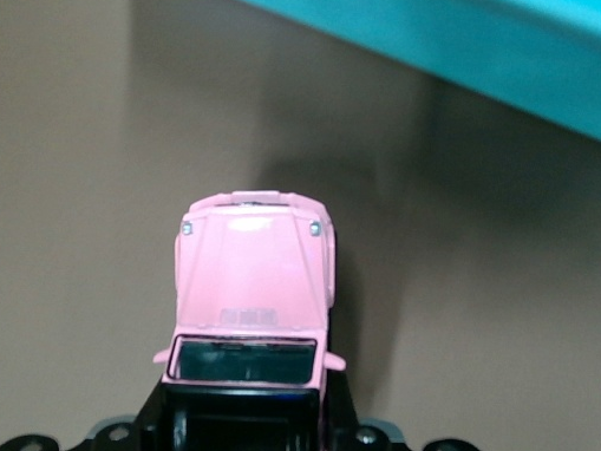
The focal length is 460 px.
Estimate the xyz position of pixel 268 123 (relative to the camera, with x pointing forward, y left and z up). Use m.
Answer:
(0.197, 0.014, 0.044)

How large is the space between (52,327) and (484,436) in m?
0.21

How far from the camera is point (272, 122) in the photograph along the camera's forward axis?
197 mm

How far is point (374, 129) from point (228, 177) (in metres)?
0.07

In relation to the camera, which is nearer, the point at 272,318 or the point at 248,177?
the point at 272,318

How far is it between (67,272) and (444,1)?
0.20 meters

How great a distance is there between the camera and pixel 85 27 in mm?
206

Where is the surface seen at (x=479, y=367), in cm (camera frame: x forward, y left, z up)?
(19.4, -7.6, -6.0)

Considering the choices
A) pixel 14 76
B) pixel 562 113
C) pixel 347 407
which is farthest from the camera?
pixel 14 76

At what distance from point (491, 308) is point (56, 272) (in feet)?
0.66

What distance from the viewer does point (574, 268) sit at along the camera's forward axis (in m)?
0.19

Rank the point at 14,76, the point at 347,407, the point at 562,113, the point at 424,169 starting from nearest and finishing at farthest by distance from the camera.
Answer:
the point at 347,407 → the point at 562,113 → the point at 424,169 → the point at 14,76

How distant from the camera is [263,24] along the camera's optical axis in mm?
195

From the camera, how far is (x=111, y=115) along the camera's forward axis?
0.21 metres

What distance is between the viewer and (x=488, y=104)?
0.607 feet

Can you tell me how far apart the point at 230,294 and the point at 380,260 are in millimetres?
79

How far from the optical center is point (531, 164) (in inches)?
7.27

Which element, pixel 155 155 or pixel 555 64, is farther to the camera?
pixel 155 155

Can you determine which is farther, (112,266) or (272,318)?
(112,266)

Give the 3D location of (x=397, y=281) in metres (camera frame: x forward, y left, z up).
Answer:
(0.195, -0.041, -0.024)

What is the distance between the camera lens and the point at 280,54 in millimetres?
195

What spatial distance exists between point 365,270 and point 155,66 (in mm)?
130

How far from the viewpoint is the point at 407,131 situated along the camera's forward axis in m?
0.19
